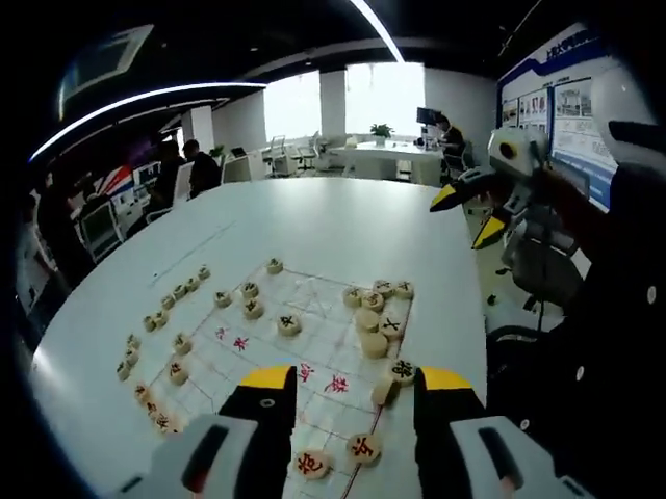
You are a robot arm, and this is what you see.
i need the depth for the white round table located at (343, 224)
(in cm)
46.1

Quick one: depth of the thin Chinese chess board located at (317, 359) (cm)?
20.8

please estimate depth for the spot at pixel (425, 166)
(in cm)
205.6

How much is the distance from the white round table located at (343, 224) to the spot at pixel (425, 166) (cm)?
204.9

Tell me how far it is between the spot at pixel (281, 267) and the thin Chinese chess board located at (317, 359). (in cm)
17.3

